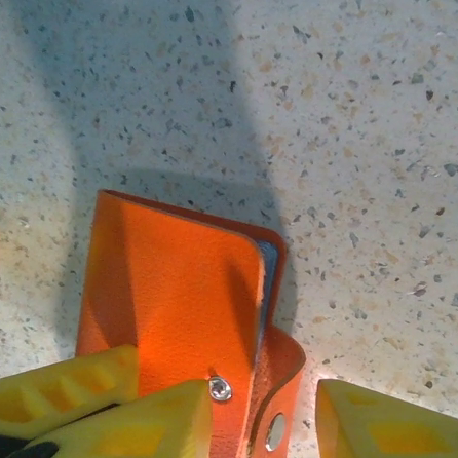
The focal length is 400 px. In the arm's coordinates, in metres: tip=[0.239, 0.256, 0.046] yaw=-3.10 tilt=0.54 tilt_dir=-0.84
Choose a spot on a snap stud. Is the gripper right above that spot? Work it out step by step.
Snap stud: pixel (220, 388)
Going straight down, the gripper lands at: (296, 362)
Offset right in the picture ≈ -0.021 m
Offset up in the picture ≈ -0.008 m
Picture right, in the arm's axes = (cos(yaw), sin(yaw)) = (cos(-3.10), sin(-3.10)) = (-0.999, -0.042)
Picture up, in the arm's axes = (-sin(yaw), cos(yaw)) = (0.042, -0.999)
Move = offset right × picture right + offset up × picture up = -0.021 × (-0.999, -0.042) + (-0.008) × (0.042, -0.999) = (0.021, 0.009) m
Goal = tip + move = (0.239, 0.256) + (0.021, 0.009) = (0.260, 0.265) m
Distance to move = √(0.021² + 0.009²) = 0.023 m
Lined up (within 0.02 m)? 0.023 ≥ 0.02, so no
